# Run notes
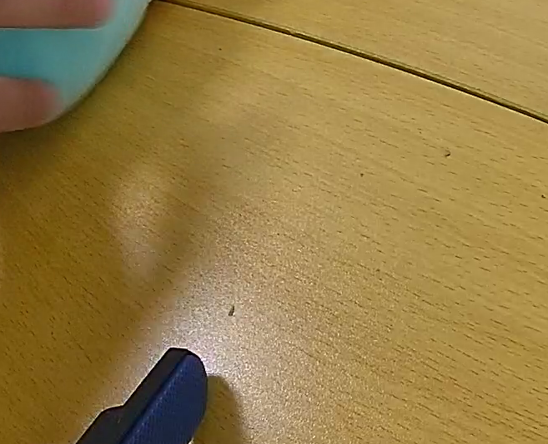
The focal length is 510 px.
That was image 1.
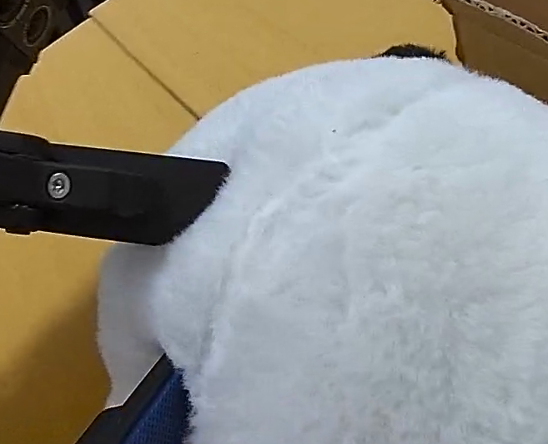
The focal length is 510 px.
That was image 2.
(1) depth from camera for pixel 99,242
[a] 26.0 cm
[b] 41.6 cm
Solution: [a]
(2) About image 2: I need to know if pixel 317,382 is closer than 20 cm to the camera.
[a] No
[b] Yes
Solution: [b]
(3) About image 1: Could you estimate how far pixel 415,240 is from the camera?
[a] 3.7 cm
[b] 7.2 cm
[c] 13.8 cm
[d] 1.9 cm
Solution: [c]
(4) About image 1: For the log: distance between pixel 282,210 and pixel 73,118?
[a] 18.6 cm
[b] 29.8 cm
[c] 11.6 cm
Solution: [c]
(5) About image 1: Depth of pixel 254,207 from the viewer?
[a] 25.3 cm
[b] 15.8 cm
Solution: [b]
